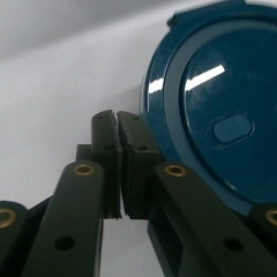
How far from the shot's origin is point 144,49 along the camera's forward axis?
0.731ft

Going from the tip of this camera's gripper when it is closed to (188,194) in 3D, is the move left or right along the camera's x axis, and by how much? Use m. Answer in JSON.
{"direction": "right", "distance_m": 0.021}

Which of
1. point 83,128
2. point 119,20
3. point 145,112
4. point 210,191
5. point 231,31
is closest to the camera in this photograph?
point 210,191

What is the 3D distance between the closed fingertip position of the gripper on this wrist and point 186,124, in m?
0.041

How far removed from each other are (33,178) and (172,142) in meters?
0.102

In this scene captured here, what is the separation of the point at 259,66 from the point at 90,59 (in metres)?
0.122

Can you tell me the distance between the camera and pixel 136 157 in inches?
3.26

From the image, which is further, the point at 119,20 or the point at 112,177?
the point at 119,20

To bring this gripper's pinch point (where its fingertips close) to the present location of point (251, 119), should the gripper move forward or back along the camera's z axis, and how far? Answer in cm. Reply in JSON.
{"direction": "forward", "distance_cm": 3.4}

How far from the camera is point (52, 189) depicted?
0.169m

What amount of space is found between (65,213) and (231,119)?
11.0 centimetres

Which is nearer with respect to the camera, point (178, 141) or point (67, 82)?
point (178, 141)

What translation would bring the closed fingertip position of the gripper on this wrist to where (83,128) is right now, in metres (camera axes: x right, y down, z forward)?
(-0.034, -0.010, 0.076)

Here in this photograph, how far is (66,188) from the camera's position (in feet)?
0.222

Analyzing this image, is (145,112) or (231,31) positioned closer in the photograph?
(145,112)

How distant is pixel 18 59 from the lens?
18.9cm

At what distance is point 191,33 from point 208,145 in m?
0.067

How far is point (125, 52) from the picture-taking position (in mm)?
217

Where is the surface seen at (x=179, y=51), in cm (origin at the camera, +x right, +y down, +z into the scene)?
(2.2, -4.9, 14.6)

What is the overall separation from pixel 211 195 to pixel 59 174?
0.422 ft

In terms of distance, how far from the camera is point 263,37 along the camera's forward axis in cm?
16.3

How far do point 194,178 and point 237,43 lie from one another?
4.38 inches

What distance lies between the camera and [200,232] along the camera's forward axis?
5.6cm

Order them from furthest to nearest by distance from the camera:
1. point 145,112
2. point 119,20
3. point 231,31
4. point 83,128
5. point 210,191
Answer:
point 119,20 > point 83,128 > point 231,31 > point 145,112 > point 210,191

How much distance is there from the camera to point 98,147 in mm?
86

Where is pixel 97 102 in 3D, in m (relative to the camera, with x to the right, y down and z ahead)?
(-0.033, -0.029, 0.197)

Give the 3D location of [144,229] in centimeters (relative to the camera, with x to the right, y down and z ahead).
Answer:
(0.4, 6.4, 17.8)
